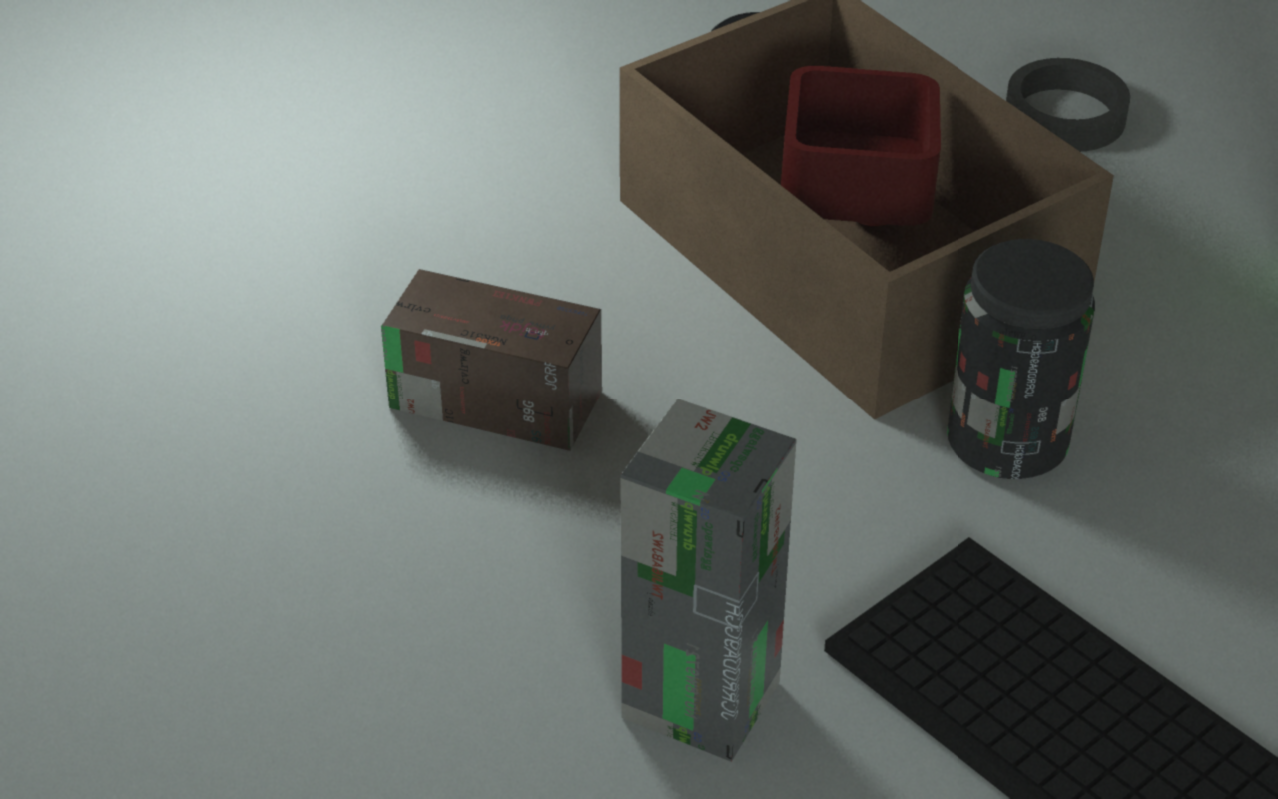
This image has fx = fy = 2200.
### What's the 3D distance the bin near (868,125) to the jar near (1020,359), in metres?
The 3D distance between the bin near (868,125) and the jar near (1020,359) comes to 0.31 meters.

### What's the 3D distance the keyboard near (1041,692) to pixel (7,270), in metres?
The 3D distance between the keyboard near (1041,692) and pixel (7,270) comes to 0.81 meters.

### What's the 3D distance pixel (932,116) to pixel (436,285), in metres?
The 3D distance between pixel (932,116) and pixel (436,285) comes to 0.37 meters.

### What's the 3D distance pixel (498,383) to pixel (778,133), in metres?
The 3D distance between pixel (498,383) and pixel (778,133) comes to 0.40 meters.

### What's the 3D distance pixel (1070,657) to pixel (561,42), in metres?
The 3D distance between pixel (1070,657) and pixel (561,42) comes to 0.76 meters.

